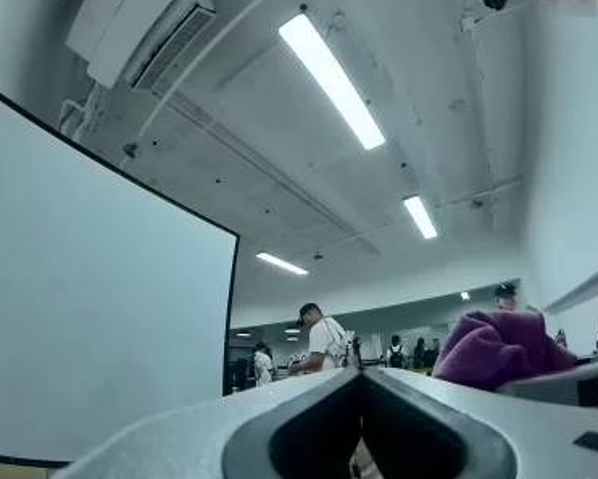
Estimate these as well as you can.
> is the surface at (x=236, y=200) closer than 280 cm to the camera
No
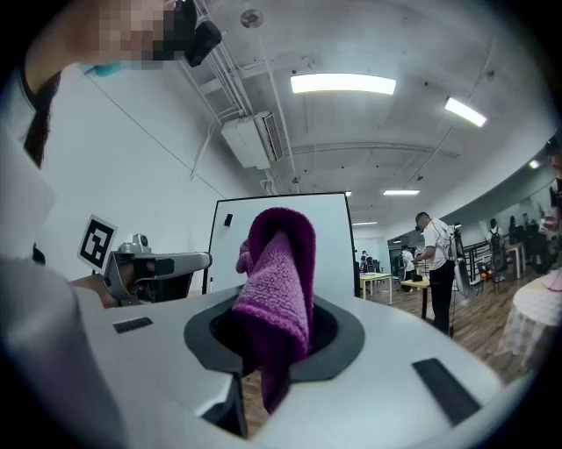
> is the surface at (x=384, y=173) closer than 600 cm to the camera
Yes
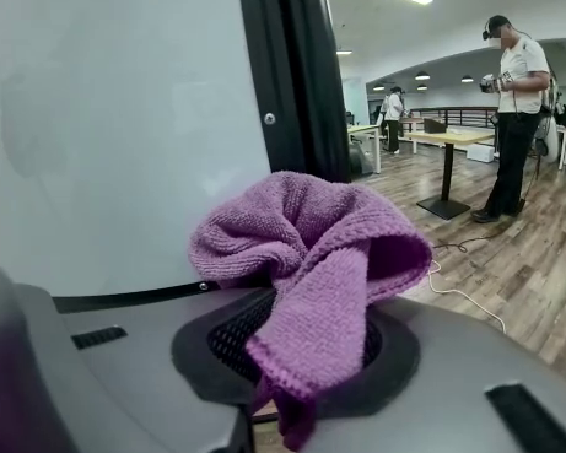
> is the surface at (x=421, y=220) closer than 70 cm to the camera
No
